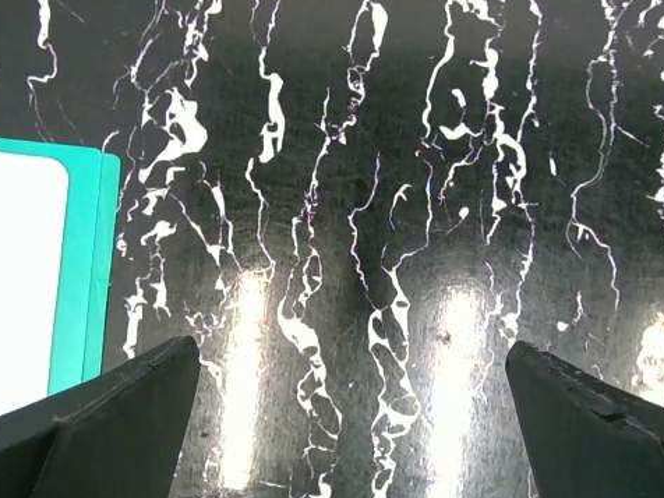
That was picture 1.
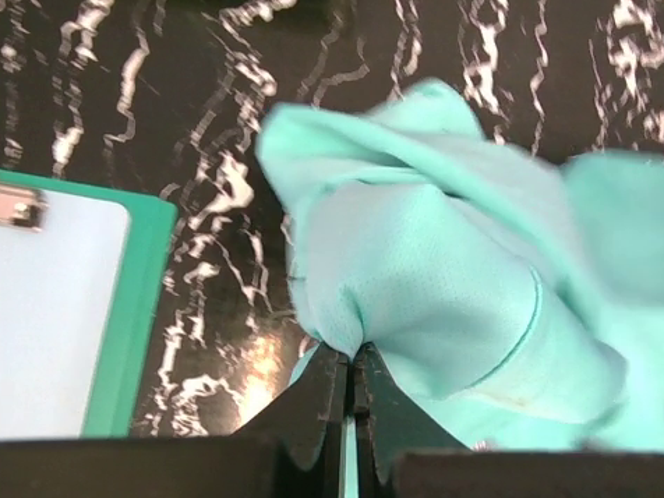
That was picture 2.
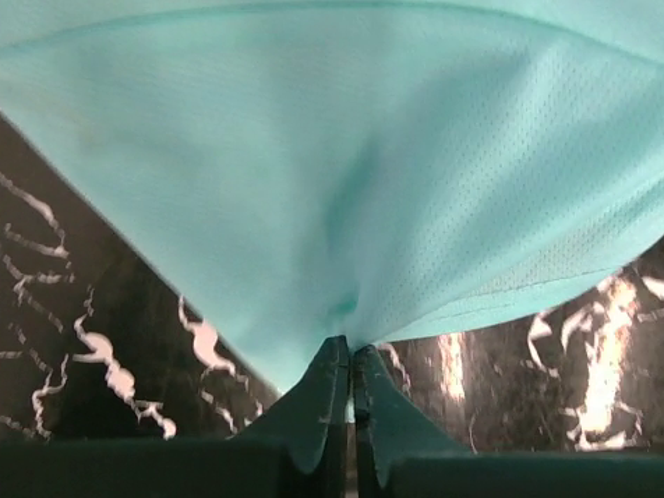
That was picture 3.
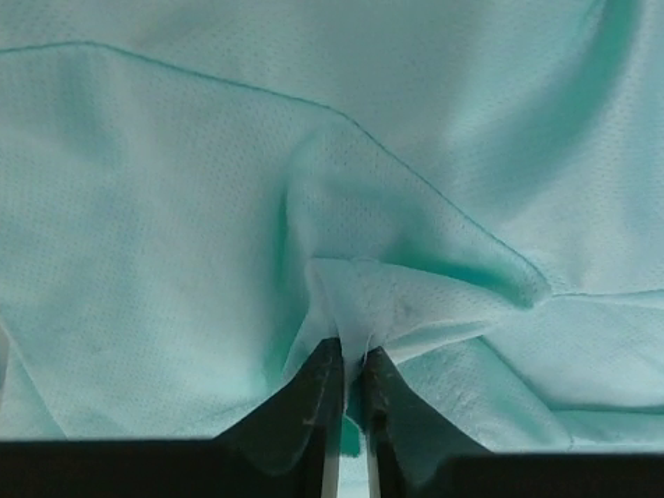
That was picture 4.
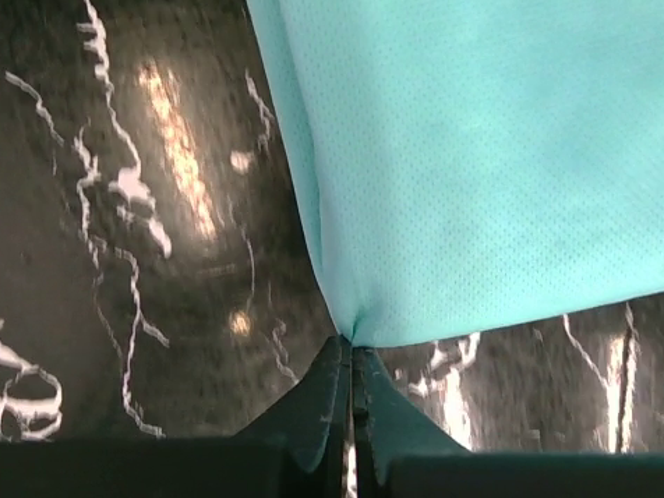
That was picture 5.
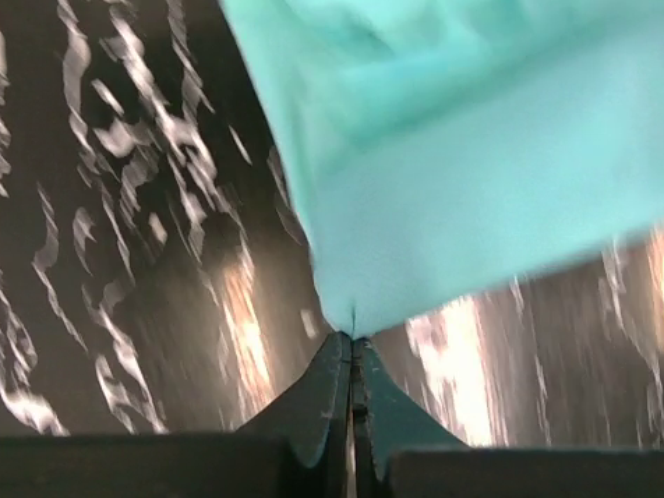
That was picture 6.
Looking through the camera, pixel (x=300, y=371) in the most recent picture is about 11.0 in away.
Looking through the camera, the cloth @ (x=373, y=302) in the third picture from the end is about 5.9 in away.
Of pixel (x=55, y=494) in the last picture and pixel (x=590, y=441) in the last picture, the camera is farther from pixel (x=590, y=441) in the last picture.
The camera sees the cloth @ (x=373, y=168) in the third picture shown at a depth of 5.3 in.
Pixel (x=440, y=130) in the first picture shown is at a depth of 12.8 in.
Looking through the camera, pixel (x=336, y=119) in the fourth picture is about 5.2 in away.
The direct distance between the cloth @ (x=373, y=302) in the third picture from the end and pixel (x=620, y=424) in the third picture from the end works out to 3.9 in.
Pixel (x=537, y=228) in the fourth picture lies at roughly 5.5 in from the camera.
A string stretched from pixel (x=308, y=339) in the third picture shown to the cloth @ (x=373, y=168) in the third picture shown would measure 2.2 in.
